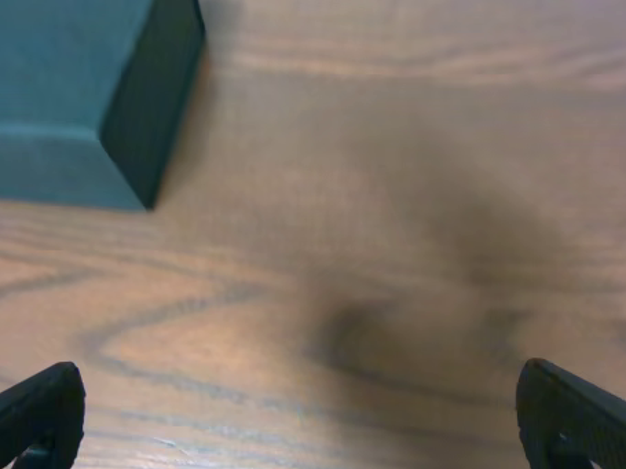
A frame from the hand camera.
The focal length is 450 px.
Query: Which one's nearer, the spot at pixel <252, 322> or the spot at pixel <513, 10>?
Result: the spot at pixel <252, 322>
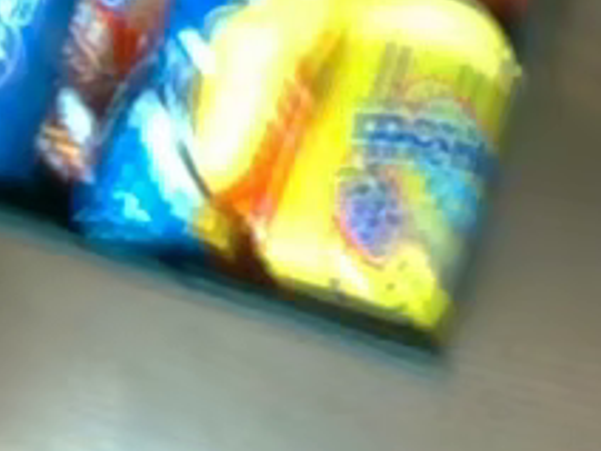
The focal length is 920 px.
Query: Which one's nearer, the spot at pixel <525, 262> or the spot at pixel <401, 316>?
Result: the spot at pixel <401, 316>
